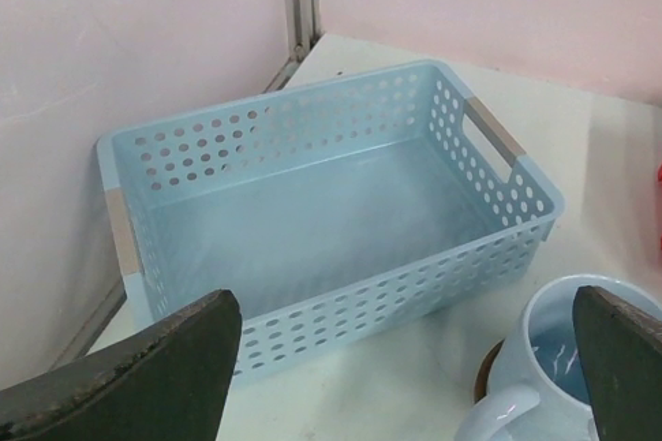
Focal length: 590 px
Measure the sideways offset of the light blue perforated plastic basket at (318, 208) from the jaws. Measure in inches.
3.1 inches to the left.

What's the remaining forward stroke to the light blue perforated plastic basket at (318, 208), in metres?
0.267 metres.

